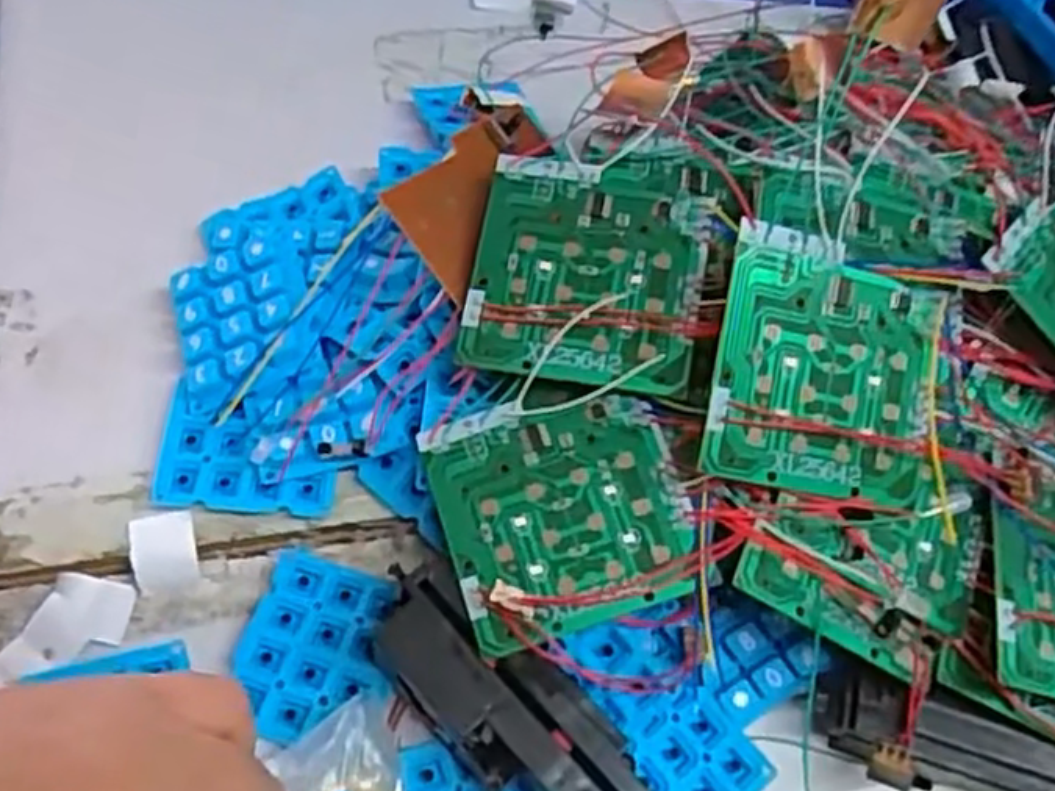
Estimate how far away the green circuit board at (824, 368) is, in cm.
30.0
